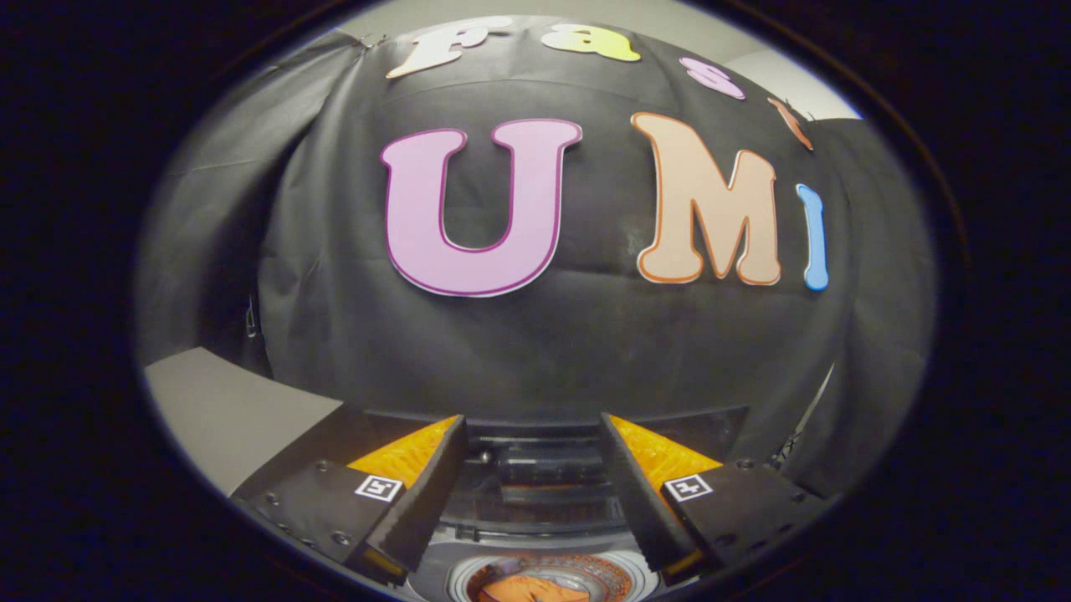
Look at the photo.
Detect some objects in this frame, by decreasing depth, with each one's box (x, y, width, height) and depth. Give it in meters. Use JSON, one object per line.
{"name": "purple letter U", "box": [381, 119, 201, 178], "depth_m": 0.367}
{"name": "beige letter M", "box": [631, 112, 150, 173], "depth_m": 0.304}

